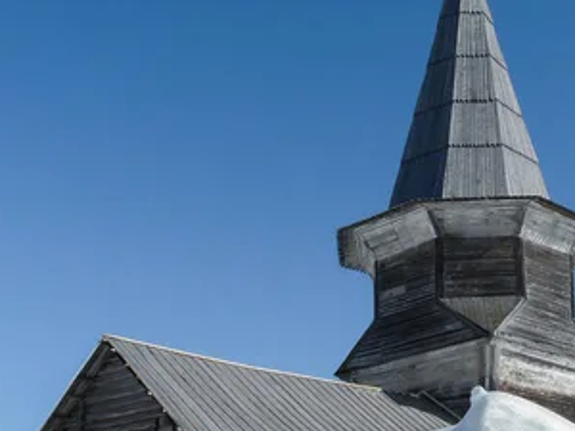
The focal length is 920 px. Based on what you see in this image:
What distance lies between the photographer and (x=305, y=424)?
1365cm

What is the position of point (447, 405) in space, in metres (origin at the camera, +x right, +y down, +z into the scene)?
(2.92, 3.47, 16.52)

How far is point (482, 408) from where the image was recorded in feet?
13.8

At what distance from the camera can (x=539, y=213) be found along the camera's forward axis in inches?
680

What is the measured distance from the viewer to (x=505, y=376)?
16122 millimetres

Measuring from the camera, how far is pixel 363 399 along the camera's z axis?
1556cm

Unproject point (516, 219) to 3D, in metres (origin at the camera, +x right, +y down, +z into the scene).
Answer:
(4.35, 0.07, 17.18)

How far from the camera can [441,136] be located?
1947 centimetres

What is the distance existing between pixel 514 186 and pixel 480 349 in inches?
151

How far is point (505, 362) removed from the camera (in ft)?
53.2

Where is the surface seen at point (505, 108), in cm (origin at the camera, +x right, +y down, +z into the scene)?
(478, -237, 1995)

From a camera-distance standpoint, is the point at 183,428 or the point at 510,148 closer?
the point at 183,428

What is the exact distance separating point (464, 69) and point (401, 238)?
4.82m

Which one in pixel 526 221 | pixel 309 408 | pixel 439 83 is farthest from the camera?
pixel 439 83

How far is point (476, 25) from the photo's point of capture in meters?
21.3

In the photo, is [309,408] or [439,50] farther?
[439,50]

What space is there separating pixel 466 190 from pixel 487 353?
3639mm

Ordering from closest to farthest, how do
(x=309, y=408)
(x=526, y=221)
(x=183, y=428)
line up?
(x=183, y=428)
(x=309, y=408)
(x=526, y=221)

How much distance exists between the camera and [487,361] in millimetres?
16037

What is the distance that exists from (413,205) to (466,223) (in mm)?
1084

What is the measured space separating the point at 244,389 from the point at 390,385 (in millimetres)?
4438

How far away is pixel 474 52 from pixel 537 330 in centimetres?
714

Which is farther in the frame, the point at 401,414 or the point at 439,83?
the point at 439,83
